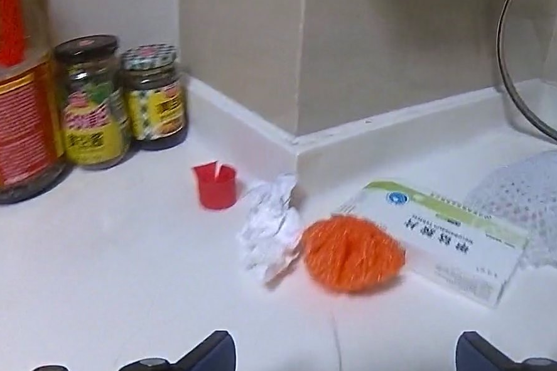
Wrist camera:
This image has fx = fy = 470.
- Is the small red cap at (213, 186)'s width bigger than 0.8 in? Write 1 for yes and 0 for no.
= 1
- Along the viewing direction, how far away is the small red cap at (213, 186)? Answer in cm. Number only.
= 36.9
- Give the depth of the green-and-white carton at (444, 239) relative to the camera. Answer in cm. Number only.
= 33.2
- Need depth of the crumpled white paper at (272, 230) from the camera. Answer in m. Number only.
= 0.317
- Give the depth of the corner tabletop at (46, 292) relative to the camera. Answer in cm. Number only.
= 28.0
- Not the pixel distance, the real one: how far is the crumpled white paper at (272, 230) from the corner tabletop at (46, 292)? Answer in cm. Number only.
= 17.2
